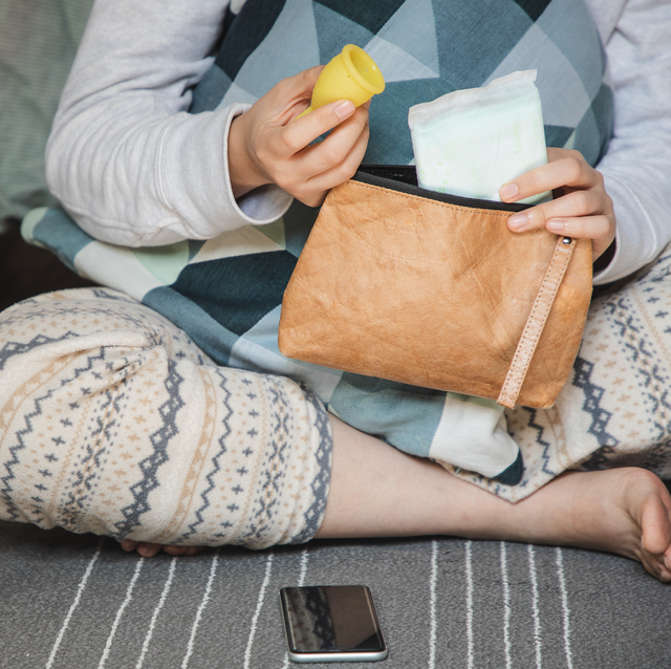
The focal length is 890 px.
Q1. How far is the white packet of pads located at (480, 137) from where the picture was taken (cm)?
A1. ~58.1 cm.

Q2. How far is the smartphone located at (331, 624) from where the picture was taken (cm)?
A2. ~64.5 cm.

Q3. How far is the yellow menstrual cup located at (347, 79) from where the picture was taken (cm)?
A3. ~54.6 cm.

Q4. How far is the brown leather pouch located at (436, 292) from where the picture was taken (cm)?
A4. ~60.4 cm.

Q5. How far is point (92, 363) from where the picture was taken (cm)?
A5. ~64.2 cm.

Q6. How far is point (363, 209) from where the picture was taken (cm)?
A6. ~60.3 cm.

